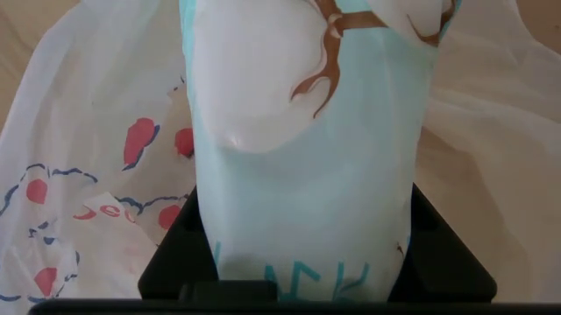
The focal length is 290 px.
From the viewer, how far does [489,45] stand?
0.162 meters

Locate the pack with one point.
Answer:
(306, 131)

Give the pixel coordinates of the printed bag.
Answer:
(83,183)

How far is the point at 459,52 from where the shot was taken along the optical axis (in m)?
0.168

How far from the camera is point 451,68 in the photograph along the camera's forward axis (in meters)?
0.169

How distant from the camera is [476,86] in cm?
16.4

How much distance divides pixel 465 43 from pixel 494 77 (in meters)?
0.026

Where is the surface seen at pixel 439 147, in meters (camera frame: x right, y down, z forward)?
(0.095, -0.006, 0.174)

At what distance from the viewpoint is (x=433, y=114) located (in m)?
0.172

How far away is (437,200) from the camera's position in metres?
0.177

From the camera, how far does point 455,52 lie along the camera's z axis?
16.9 cm

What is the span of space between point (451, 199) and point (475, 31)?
0.327 ft

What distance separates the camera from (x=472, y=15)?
0.543 feet

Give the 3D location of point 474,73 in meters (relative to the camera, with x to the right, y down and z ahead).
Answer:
(0.110, -0.048, 0.164)
